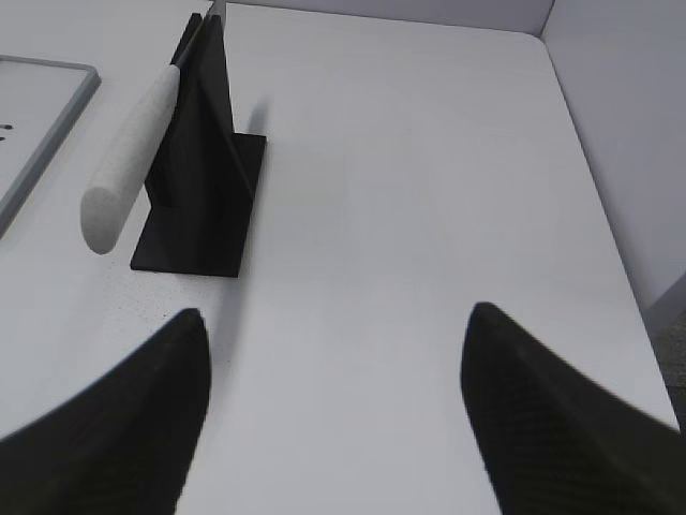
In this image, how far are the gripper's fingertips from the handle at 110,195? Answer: ~0.168 metres.
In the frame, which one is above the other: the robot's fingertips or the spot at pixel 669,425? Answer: The robot's fingertips.
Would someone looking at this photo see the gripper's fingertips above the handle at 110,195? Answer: No.
